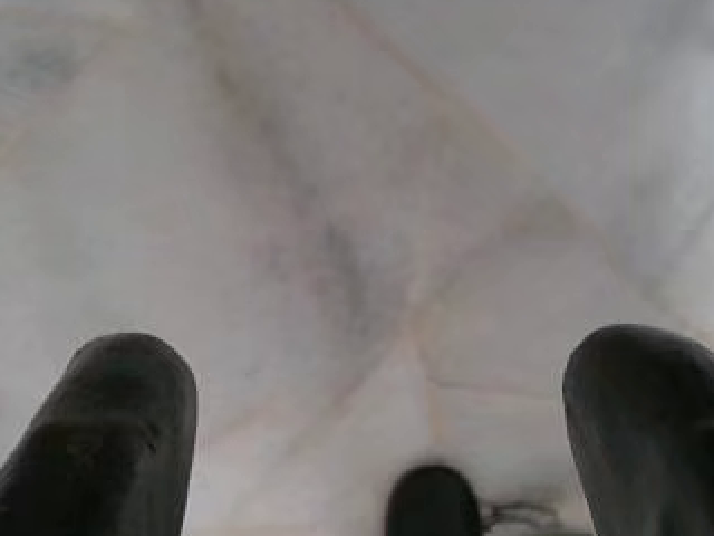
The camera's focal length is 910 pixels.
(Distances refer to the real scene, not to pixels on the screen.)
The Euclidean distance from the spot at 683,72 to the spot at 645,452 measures 0.65 m.
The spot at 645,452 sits 0.08 m from the camera.
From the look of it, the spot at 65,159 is 0.65 m from the camera.
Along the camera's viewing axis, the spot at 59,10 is 0.67 m out.
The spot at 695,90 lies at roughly 0.68 m from the camera.
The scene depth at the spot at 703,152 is 0.67 m.
